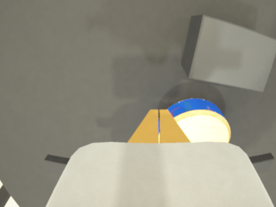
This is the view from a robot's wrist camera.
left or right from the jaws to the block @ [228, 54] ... right
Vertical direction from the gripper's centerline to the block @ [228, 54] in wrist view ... up
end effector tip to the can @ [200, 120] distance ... 50 mm
